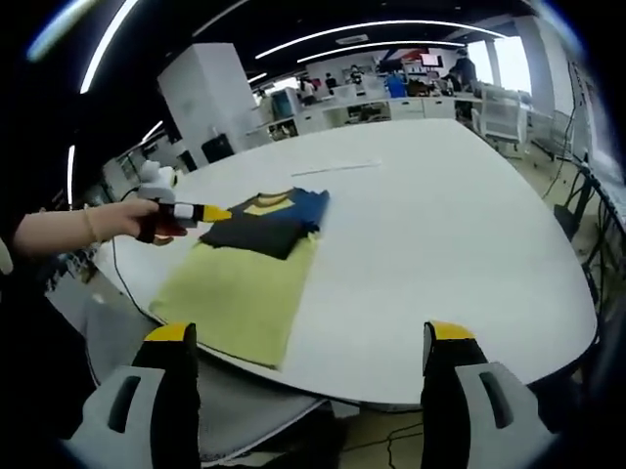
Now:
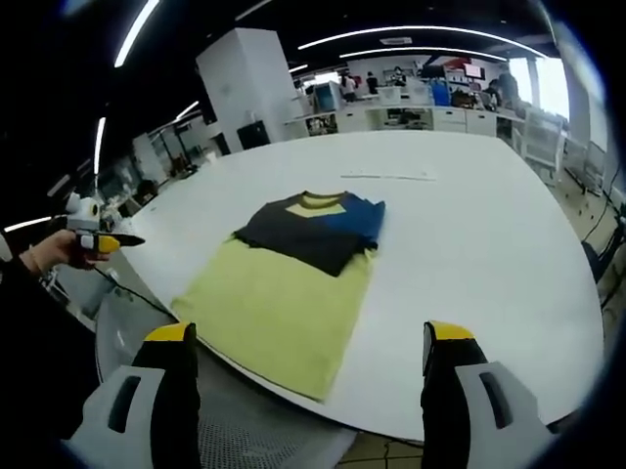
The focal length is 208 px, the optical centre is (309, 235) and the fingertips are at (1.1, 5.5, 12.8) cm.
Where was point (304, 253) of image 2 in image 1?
[258, 245]
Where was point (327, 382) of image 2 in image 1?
[280, 351]
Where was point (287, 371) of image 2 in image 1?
[245, 345]
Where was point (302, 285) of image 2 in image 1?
[256, 271]
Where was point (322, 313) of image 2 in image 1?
[273, 291]
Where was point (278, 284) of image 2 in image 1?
[237, 274]
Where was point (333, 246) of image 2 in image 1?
[280, 235]
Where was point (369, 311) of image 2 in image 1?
[314, 284]
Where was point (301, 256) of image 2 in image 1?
[255, 247]
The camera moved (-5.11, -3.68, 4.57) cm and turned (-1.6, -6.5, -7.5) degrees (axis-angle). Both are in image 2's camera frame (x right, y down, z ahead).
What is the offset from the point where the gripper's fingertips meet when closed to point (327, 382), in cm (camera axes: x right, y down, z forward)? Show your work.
Match in image 1: (280, 351)
Lens distortion: too large to triangulate
Depth by eye ≈ 20.1 cm
Right of the camera ≈ 2.2 cm
Down from the camera ≈ 17.6 cm
From the fingertips = (right, down, depth) - fingertips = (2.2, 17.6, 20.1) - (1.1, 5.5, 12.8) = (1.1, 12.1, 7.3) cm
Between the fingers? no
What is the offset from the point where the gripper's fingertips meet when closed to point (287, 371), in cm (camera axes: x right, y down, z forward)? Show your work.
Match in image 1: (245, 345)
Lens distortion: too large to triangulate
Depth by eye ≈ 22.4 cm
Right of the camera ≈ -2.8 cm
Down from the camera ≈ 17.6 cm
From the fingertips = (right, down, depth) - fingertips = (-2.8, 17.6, 22.4) - (1.1, 5.5, 12.8) = (-3.9, 12.1, 9.6) cm
Between the fingers? no
